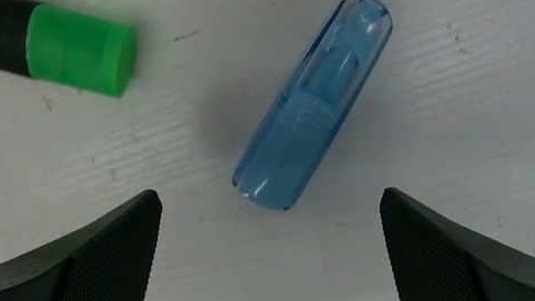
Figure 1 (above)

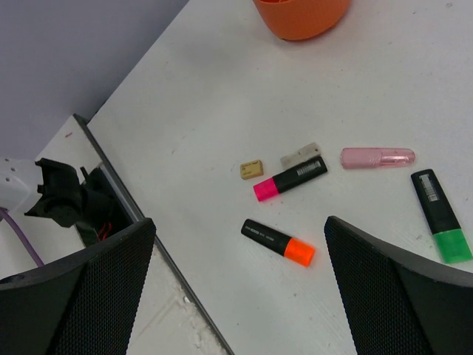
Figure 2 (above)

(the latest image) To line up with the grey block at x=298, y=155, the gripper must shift right.
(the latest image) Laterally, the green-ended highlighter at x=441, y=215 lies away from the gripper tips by 22 cm right.
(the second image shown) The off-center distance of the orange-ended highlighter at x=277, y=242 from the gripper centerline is 5 cm right.
